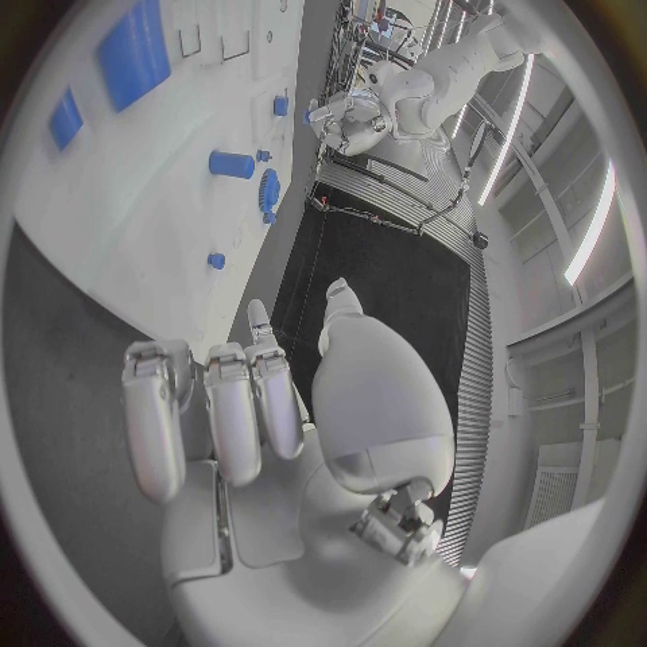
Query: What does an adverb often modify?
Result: An adverb often modifies a verb, an adjective or another adverb.
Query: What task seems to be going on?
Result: Possibly handling blue parts on a white surface
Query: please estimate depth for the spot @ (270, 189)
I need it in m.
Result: 0.261
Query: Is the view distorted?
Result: Yes, it has a strong fisheye curve with dark corners.
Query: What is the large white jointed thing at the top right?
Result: A robot arm and hand
